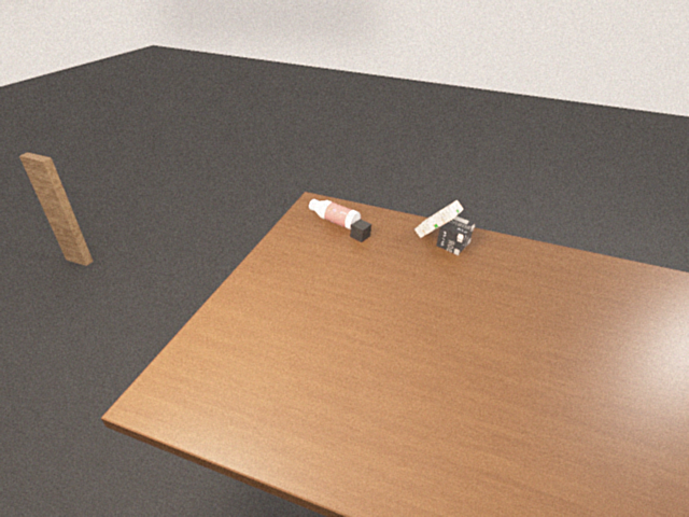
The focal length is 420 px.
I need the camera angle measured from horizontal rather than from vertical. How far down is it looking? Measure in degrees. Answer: Around 37°.
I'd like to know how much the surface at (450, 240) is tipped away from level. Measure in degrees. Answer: Around 90°.
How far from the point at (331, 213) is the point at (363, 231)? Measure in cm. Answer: Around 11.7cm.
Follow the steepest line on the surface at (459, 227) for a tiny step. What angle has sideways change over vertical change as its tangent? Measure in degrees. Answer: Around 89°.
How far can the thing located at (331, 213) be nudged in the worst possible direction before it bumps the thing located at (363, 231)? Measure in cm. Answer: Around 1.2cm.
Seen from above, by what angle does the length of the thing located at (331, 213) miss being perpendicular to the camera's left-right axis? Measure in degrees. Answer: Around 58°.
